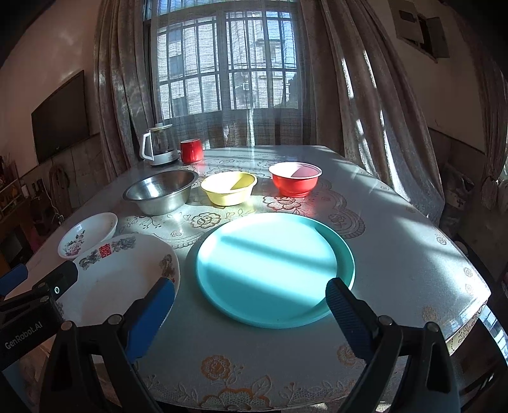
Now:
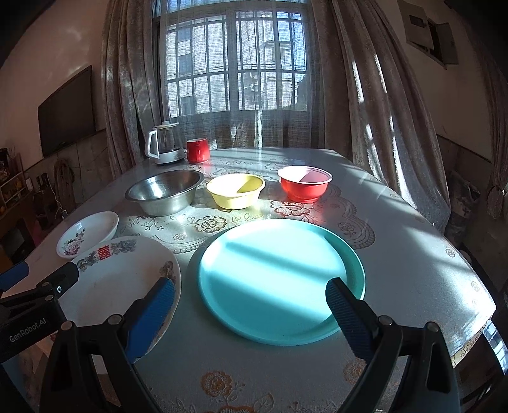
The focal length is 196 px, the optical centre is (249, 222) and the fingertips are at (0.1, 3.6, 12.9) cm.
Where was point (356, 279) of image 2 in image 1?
[346, 267]
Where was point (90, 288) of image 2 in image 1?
[93, 286]
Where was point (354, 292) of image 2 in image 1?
[345, 281]
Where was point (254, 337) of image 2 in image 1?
[251, 321]
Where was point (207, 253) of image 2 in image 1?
[203, 246]
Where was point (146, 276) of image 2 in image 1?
[146, 271]
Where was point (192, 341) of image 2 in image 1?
[192, 328]
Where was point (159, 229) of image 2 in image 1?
[157, 227]
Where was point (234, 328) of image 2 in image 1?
[231, 314]
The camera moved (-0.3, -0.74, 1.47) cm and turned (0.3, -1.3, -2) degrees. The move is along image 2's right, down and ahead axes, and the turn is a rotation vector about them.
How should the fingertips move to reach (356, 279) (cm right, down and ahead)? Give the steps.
Match in image 1: (346, 267)
Lens distortion: too large to triangulate
Depth ≈ 20.3 cm
Right of the camera ≈ 12.9 cm
Down from the camera ≈ 6.9 cm
From the fingertips = (right, down, depth) - fingertips = (12.9, 6.9, 20.3) - (0.1, 3.6, 12.9) = (12.8, 3.3, 7.4) cm
Between the fingers? no
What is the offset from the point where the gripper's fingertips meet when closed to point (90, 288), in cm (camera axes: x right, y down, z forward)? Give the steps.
Match in image 1: (93, 286)
Lens distortion: too large to triangulate
Depth ≈ 18.7 cm
Right of the camera ≈ -21.5 cm
Down from the camera ≈ 9.0 cm
From the fingertips = (right, down, depth) - fingertips = (-21.5, 9.0, 18.7) - (0.1, 3.6, 12.9) = (-21.6, 5.4, 5.8) cm
Between the fingers? no
